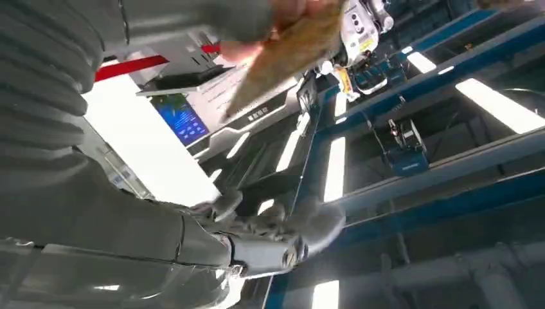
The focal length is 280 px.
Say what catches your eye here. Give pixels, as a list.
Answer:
- card (283, 52)

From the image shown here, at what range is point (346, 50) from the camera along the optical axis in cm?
181.4
